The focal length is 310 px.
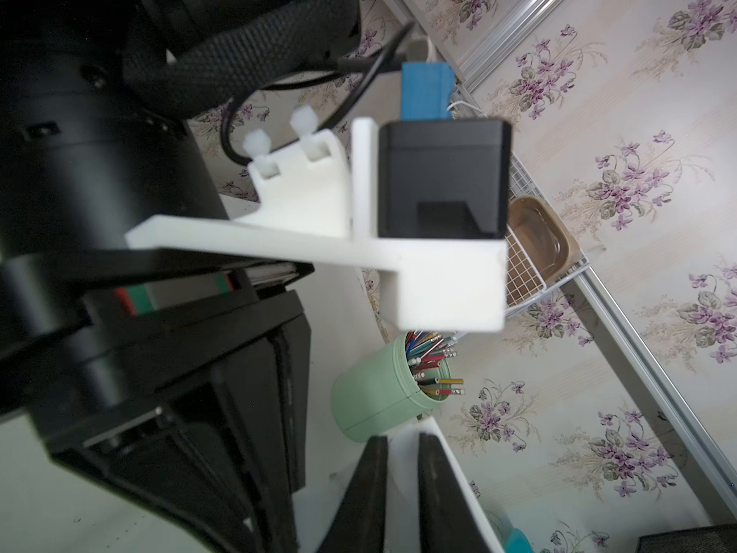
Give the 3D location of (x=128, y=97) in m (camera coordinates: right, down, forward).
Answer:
(-0.065, -0.046, 0.091)

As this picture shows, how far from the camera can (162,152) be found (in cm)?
9.4

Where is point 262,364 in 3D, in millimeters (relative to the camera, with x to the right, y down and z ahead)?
(-30, 24, 93)

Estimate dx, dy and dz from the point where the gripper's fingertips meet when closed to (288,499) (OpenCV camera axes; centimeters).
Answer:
(-3.5, 1.4, 0.4)

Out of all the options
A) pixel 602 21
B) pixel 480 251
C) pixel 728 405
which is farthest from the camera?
pixel 602 21

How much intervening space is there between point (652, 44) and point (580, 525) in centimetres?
70.6

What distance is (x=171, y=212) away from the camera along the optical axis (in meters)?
0.09

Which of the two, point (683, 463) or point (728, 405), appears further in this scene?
point (683, 463)

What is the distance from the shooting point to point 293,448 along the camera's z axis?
0.350ft

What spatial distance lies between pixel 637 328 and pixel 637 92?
13.24 inches

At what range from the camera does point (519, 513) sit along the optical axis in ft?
1.71

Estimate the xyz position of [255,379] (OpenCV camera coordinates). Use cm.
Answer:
(-3.1, 2.7, 9.0)

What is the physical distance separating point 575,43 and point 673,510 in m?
0.69

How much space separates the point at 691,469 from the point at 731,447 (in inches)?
2.24

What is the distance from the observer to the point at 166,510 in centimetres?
10.2

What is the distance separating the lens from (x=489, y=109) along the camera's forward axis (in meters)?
0.58

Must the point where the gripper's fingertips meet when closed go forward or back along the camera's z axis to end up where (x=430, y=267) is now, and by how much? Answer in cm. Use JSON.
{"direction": "back", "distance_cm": 2.7}

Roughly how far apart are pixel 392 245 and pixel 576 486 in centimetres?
61.8

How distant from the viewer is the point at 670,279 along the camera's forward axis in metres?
0.41

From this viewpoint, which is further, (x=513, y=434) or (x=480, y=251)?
(x=513, y=434)

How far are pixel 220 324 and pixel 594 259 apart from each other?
0.56 metres

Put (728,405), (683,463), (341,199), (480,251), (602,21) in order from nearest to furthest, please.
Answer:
(480,251) → (341,199) → (728,405) → (683,463) → (602,21)

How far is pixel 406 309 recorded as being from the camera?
0.231ft

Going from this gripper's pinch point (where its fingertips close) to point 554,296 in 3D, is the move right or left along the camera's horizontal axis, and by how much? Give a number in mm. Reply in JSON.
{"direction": "right", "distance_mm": 311}

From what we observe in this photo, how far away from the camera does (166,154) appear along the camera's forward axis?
3.76 inches

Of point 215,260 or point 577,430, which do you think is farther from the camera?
point 577,430

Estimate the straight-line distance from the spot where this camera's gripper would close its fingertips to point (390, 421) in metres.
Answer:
0.36
